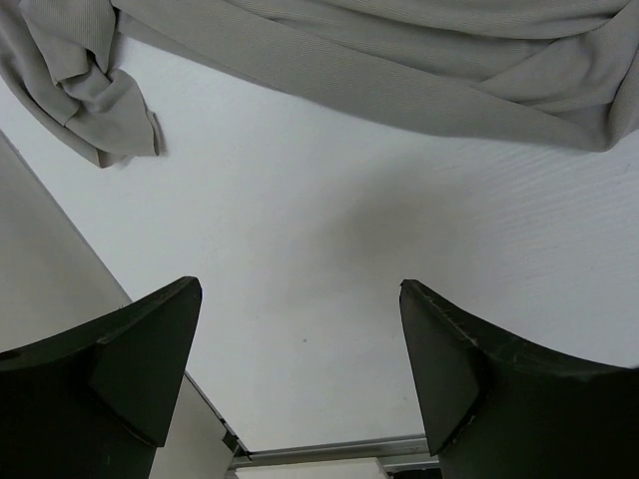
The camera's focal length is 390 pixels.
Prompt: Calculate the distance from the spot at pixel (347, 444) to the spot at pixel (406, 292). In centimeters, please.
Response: Roughly 32.8 centimeters.

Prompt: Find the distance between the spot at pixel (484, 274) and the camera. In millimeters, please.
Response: Close to 274 millimeters.

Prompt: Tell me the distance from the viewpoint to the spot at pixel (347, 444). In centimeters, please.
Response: The camera is 40.5 centimeters from the spot at pixel (347, 444).

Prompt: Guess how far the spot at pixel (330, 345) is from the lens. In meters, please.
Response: Around 0.345 meters.

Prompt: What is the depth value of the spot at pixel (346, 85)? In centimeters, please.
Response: I'd estimate 23.9 centimeters.

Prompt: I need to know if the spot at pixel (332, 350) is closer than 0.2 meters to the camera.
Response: nope

